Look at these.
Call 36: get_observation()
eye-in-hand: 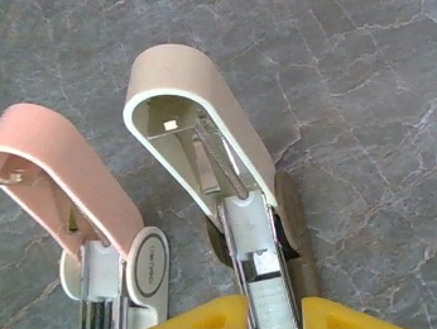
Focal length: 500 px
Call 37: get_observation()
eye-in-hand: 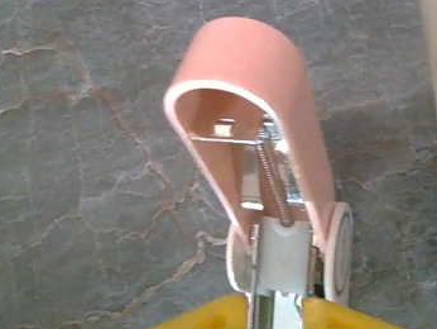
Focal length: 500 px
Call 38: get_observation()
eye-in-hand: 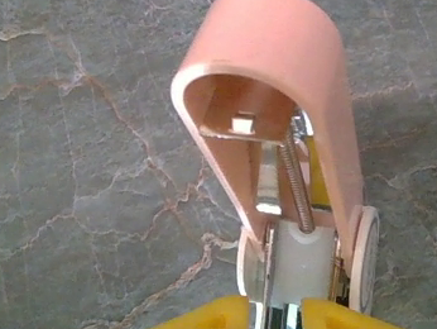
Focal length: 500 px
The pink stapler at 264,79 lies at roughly 6.1 cm from the camera.
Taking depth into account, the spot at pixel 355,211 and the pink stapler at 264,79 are 4.4 cm apart.
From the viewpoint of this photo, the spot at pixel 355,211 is 9.4 cm away.
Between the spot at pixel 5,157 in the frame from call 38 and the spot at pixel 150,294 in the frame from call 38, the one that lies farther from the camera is the spot at pixel 5,157 in the frame from call 38.
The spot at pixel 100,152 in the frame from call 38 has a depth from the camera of 15.4 cm.
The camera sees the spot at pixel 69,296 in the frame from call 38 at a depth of 16.0 cm.
